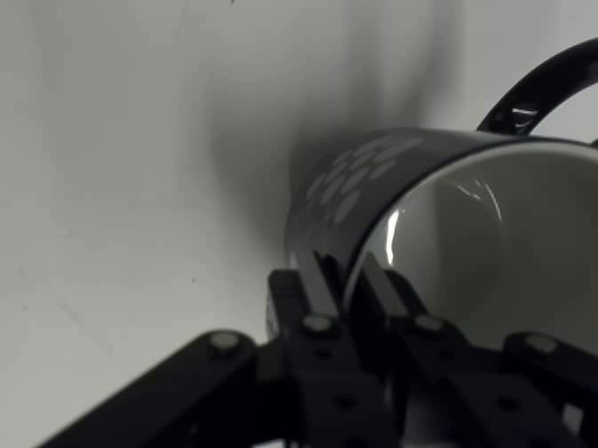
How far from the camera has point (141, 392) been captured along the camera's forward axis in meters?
0.104

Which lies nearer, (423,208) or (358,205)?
(358,205)

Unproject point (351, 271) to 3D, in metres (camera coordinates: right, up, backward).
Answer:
(0.012, -0.011, -0.154)

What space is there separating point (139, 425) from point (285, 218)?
0.578 feet

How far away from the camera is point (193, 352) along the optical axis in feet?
0.385

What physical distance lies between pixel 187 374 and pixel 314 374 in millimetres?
22

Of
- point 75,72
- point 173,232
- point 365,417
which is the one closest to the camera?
point 365,417

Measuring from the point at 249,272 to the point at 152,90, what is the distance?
0.084m

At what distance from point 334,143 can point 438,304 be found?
0.245 feet

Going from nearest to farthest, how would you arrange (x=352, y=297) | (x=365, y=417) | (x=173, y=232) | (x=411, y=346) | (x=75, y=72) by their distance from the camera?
(x=365, y=417)
(x=411, y=346)
(x=352, y=297)
(x=75, y=72)
(x=173, y=232)

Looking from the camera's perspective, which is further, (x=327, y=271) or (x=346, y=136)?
(x=346, y=136)

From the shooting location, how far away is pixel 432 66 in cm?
26.4

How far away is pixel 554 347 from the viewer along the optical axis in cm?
12.8

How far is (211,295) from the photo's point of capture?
0.271m

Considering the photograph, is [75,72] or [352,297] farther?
[75,72]

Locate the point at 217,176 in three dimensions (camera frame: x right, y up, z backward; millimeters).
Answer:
(-33, 19, -259)

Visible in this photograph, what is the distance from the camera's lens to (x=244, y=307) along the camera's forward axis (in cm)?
27.5

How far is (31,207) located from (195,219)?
6.6 centimetres

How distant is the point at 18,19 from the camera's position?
0.232 metres

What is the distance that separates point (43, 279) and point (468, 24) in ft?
0.646

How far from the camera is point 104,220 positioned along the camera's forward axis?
256 mm

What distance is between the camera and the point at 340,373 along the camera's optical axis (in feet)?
0.362

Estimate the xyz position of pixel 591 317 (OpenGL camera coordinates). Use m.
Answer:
(0.080, -0.026, -0.192)
